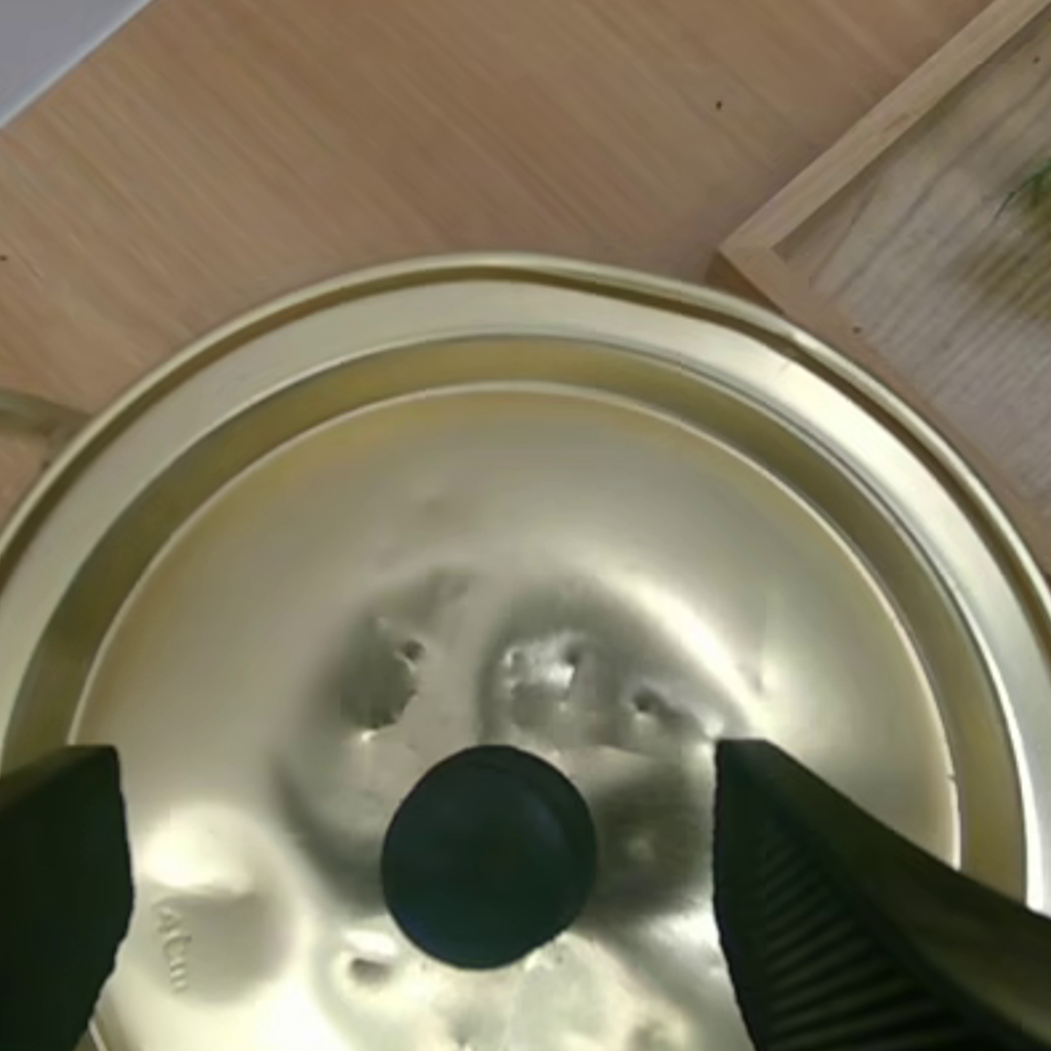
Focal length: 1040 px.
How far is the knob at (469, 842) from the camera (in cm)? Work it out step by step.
Physical size ~ 2.5 cm
Edge pixels: (413, 786), (560, 933)
Size in pixels = sqrt((560 - 413)**2 + (933 - 786)**2) = 208 px
Depth = focal length * physical size / size in pixels = 1040 * 2.5 / 208 = 12.5 cm
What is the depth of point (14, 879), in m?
0.092
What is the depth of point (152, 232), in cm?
24.3
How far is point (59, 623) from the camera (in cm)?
15.5
